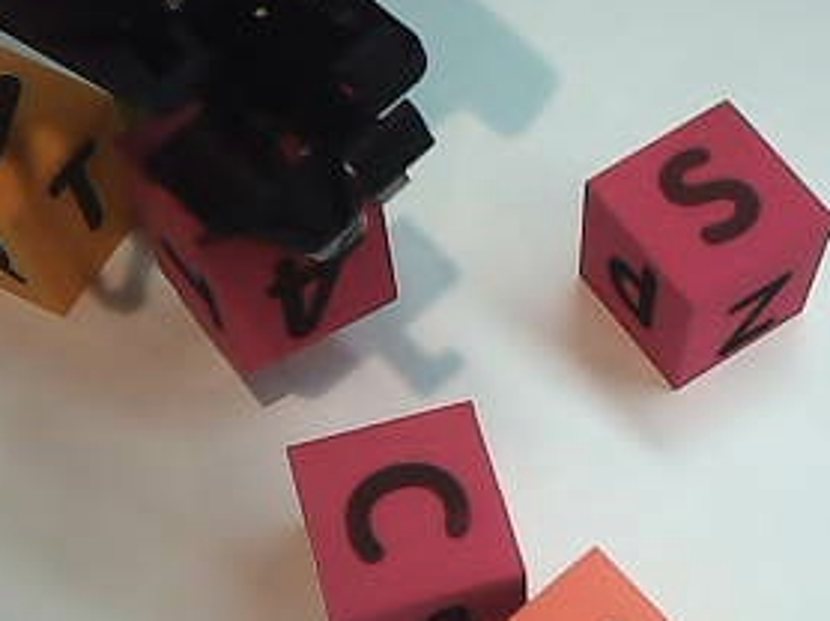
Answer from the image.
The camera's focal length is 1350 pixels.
Query: Do you know how wide the pink-red block located at (706,237) is in centimetres? Digits only.
Result: 6.8
